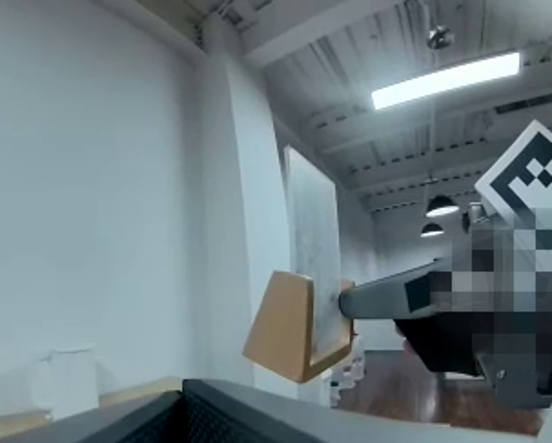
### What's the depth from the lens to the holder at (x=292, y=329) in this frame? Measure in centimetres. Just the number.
14.7

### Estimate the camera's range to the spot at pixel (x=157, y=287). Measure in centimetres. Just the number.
105.4

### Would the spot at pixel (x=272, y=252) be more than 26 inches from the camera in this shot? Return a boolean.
true

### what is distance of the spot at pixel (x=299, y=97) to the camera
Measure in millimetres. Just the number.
2877

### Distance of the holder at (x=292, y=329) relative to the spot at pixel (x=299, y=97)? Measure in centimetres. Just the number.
305.0

